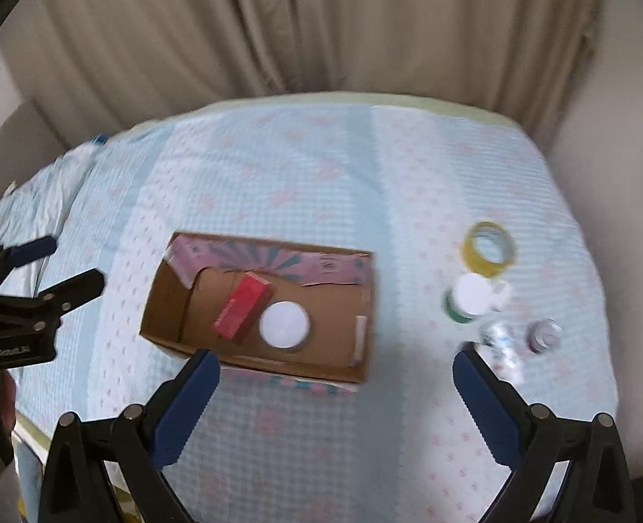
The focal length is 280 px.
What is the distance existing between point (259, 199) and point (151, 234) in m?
0.25

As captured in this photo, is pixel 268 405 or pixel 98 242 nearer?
pixel 268 405

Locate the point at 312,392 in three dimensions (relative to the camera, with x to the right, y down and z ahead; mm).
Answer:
(-14, 179, 348)

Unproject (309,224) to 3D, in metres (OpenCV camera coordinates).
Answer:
(-0.022, -0.064, 0.478)

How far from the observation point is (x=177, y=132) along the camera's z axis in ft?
2.18

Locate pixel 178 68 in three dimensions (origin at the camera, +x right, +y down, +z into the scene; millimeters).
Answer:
(-448, -594, 610)

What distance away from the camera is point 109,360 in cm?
37.9

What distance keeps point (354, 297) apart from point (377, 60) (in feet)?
2.11

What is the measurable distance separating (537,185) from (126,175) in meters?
1.07

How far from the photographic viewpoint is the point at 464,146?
0.55 meters

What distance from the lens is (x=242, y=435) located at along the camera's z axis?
322mm

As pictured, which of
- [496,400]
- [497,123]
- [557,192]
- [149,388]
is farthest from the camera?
[497,123]

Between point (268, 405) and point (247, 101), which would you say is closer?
point (268, 405)

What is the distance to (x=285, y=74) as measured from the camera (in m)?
0.72

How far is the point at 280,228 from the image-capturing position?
47.9cm

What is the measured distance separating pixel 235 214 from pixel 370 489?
1.665 ft

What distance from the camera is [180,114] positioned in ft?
2.52

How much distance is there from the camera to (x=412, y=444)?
0.30 meters

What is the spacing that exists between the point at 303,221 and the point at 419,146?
32.0 cm

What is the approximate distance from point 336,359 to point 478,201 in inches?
15.88

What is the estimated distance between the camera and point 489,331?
34.3cm

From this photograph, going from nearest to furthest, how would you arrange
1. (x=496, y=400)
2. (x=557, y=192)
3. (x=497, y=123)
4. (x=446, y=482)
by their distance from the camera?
(x=496, y=400) < (x=446, y=482) < (x=557, y=192) < (x=497, y=123)

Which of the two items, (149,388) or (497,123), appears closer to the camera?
(149,388)
